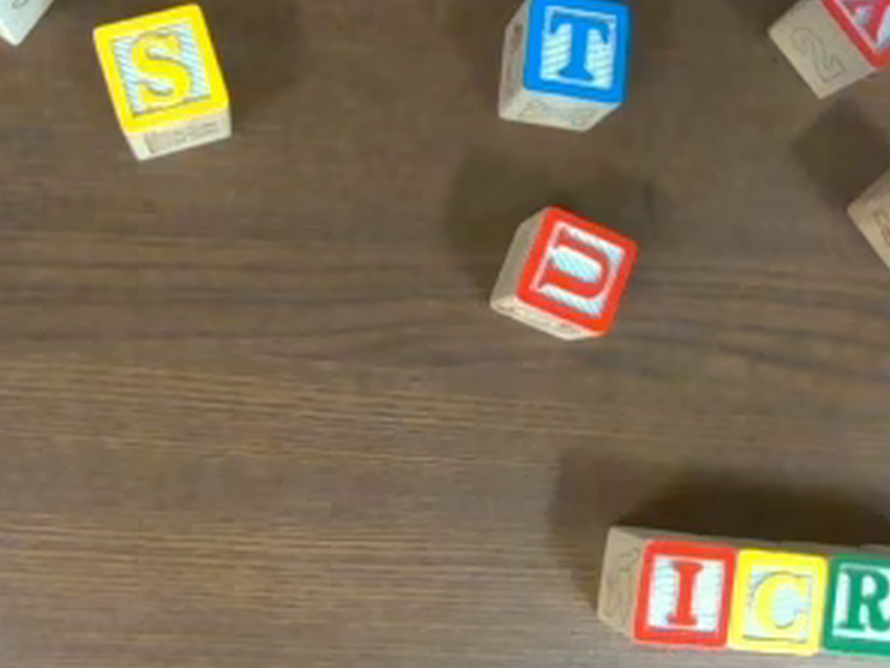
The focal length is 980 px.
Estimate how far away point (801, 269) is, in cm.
33.0
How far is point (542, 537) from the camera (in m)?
0.314
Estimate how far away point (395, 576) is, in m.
0.306
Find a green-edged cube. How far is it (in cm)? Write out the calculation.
Location: (870, 579)
Endpoints: (865, 654), (875, 555)
Size in pixels = sqrt((875 - 865)^2 + (654 - 555)^2) = 100 px
Physical size ≈ 3.0 cm
Distance from the camera = focal length * physical size / size in pixels = 980 * 3.0 / 100 = 29.4 cm
